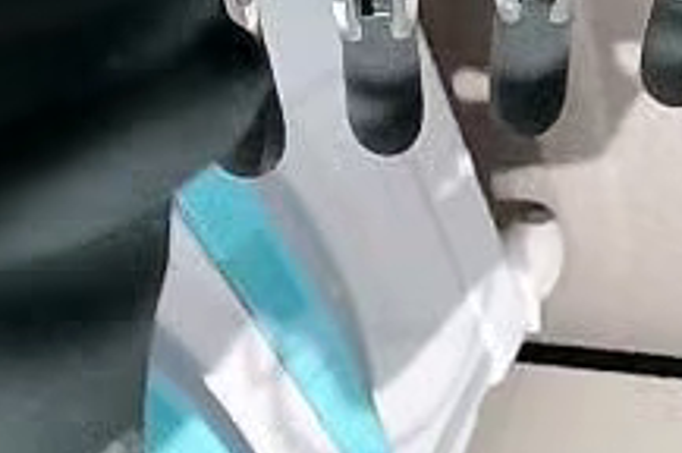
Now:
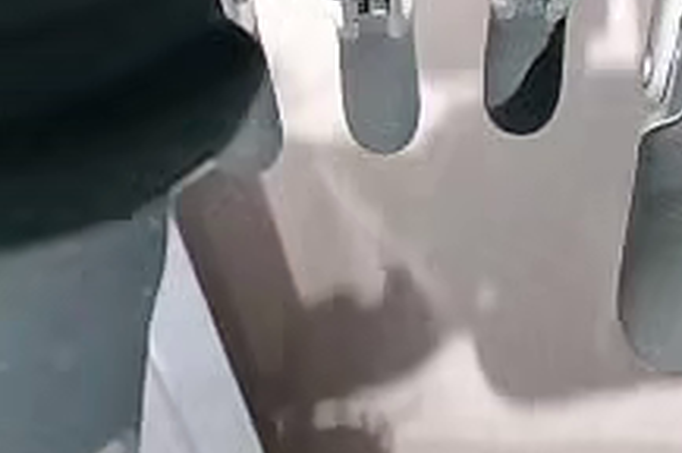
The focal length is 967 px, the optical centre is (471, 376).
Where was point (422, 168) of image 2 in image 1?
out of view
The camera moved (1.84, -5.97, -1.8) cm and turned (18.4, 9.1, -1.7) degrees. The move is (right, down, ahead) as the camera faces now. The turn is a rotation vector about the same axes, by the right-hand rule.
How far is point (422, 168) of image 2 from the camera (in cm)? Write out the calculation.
Same point in image 1: out of view, so can't triangulate
Depth by eye ≈ 79.9 cm
